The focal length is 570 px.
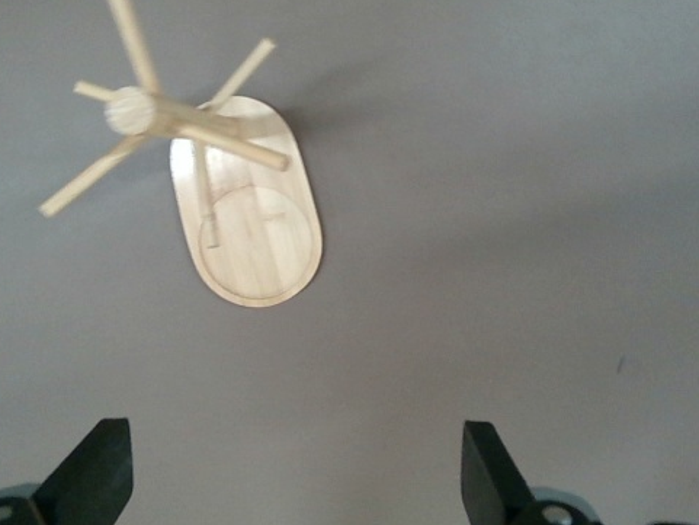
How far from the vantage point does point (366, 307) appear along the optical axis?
61.4 centimetres

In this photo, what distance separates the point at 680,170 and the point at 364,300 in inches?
14.23

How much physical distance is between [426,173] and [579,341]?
25.3cm

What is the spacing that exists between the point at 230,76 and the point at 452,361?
0.385m

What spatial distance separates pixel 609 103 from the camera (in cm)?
58.1

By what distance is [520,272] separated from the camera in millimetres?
613

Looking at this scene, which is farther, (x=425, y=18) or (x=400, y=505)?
(x=400, y=505)

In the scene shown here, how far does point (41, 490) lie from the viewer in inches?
4.60

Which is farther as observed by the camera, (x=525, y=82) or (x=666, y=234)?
(x=666, y=234)

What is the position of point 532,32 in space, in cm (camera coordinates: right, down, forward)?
(18.5, -23.2, 56.4)

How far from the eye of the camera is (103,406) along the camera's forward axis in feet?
2.054

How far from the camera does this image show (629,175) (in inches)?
23.50

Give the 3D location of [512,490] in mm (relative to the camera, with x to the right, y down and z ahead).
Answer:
(34, 47, 119)

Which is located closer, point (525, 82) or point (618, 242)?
point (525, 82)

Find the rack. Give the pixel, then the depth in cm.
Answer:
(247,223), 58.2 cm

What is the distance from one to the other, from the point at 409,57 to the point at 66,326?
0.464 m

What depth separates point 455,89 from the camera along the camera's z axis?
22.51 inches

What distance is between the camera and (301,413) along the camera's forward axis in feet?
2.089
